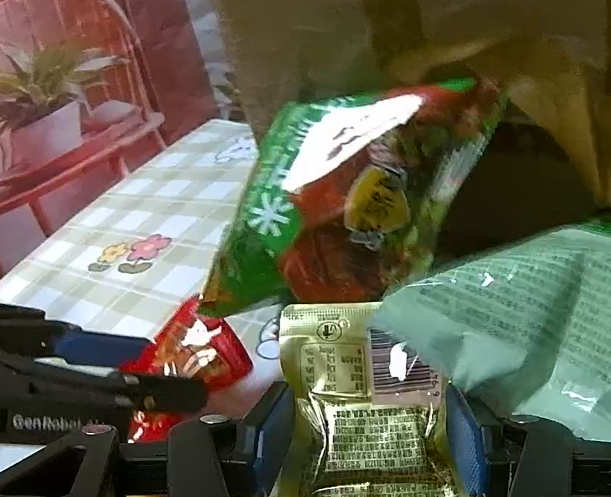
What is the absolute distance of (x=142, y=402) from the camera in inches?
7.91

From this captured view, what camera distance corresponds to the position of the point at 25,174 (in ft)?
3.055

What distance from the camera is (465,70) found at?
0.219m

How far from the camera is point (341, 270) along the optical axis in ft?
0.692

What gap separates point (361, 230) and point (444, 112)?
0.196ft

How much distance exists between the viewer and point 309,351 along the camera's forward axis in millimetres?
137

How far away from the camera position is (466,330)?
5.24 inches

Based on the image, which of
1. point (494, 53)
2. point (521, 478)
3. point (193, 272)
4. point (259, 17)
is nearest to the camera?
point (521, 478)

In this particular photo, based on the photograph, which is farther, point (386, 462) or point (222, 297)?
point (222, 297)

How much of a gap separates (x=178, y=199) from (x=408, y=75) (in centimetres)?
33.2

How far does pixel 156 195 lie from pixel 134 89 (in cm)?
53.3

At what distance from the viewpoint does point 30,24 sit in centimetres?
83.3

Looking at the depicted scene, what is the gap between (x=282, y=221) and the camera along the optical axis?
0.713ft

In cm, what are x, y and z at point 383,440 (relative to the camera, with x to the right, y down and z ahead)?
(1.8, 4.7, 12.6)

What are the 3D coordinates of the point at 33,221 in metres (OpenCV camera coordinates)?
(-0.535, -0.055, 0.972)

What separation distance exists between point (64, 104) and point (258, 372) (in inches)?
32.75

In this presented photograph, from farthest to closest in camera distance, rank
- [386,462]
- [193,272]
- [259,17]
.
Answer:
[193,272]
[259,17]
[386,462]

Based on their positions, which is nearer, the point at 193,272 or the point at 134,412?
the point at 134,412

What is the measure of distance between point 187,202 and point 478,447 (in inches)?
17.91

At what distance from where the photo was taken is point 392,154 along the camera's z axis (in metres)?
0.209

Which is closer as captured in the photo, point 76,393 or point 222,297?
point 76,393

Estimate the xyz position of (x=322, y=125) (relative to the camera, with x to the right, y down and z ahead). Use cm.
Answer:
(0.7, -5.2, 22.6)

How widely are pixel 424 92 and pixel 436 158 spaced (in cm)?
3.2
